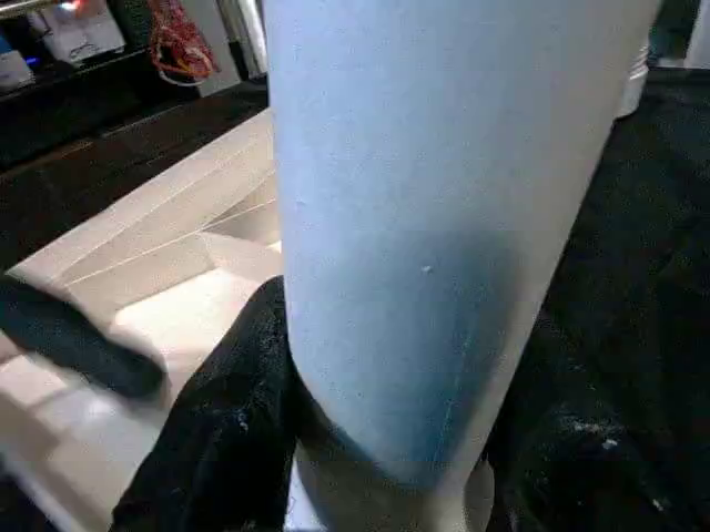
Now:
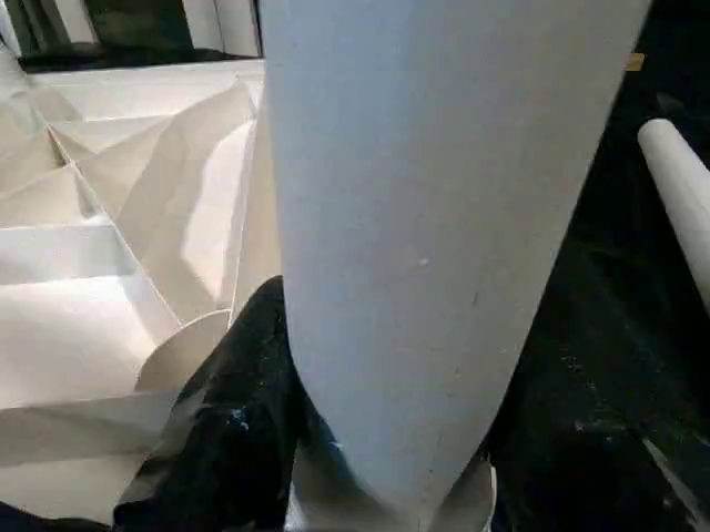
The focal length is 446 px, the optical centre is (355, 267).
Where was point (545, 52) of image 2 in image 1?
out of view
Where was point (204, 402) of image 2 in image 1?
on the gripper
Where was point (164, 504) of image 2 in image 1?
on the gripper
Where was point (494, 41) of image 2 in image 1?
out of view
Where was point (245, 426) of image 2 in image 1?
on the gripper
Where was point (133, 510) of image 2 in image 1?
on the gripper
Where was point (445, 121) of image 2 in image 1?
out of view
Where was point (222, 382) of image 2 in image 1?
on the gripper
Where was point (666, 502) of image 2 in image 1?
on the gripper
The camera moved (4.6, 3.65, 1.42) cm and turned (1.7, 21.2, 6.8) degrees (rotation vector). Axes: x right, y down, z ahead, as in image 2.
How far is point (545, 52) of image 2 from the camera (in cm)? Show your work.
In image 1: out of view, so can't triangulate
Depth by eye ≈ 4.0 cm
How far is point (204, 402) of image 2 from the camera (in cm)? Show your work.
In image 1: it moves with the camera, so can't triangulate
Depth by eye ≈ 5.9 cm
